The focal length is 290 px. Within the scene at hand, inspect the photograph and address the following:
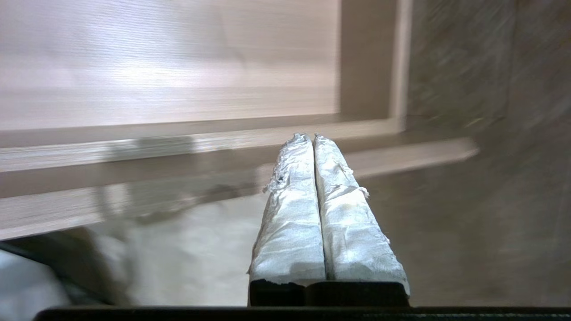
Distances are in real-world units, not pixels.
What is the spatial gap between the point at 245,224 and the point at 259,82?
0.428m

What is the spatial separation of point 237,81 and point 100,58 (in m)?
0.164

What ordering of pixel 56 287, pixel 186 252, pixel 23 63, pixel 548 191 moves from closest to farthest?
pixel 23 63, pixel 548 191, pixel 56 287, pixel 186 252

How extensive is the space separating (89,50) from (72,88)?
47mm

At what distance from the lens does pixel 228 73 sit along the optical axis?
398mm

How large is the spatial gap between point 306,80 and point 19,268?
0.461 metres

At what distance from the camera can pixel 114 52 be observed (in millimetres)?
331

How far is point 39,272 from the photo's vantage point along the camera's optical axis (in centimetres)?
37.4

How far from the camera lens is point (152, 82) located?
1.168ft

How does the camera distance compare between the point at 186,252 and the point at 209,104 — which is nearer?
the point at 209,104

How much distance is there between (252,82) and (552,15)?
1.191 feet

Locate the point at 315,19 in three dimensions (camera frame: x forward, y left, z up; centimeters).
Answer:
(44.0, -4.4, 21.8)

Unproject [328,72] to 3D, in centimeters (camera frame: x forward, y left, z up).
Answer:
(47.4, -6.7, 14.7)

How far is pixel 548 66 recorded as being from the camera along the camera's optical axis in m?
0.327

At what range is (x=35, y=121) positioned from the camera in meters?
0.313

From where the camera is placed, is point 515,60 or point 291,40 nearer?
point 515,60

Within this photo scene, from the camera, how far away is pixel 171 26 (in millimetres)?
352

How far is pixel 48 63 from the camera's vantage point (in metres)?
0.306

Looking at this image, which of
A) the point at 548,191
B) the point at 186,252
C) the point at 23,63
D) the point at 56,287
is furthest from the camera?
the point at 186,252

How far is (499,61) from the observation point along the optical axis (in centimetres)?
36.4

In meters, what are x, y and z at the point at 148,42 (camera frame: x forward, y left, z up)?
(0.345, 0.167, 0.143)

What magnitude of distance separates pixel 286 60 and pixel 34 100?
31.2cm

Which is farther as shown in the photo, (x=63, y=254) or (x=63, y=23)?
(x=63, y=254)
